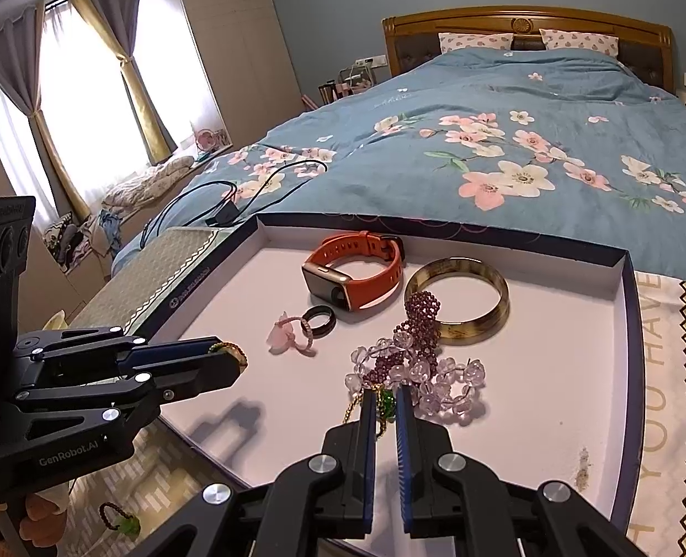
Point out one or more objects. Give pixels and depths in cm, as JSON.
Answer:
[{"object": "white cloth", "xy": [657, 353], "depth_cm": 12.1}]

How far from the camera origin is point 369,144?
633 millimetres

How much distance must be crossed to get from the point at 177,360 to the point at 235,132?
2.535 meters

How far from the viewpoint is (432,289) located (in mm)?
209

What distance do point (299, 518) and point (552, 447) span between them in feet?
0.385

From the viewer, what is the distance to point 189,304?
25.7 cm

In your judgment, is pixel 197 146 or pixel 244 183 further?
pixel 197 146

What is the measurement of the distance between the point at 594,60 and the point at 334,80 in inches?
75.26

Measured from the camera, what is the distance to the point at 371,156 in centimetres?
55.2

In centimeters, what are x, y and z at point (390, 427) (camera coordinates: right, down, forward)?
(2.1, 7.0, 14.7)

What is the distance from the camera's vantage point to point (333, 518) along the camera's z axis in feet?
0.201

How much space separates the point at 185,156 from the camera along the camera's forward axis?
2.108 meters

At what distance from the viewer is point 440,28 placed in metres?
1.614

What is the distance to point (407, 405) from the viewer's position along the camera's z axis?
0.339 feet

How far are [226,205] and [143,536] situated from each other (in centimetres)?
68.4

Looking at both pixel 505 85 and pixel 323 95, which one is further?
pixel 323 95

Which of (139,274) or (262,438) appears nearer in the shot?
(262,438)

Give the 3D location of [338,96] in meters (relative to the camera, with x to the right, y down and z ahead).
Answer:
(-0.065, -1.315, 2.190)
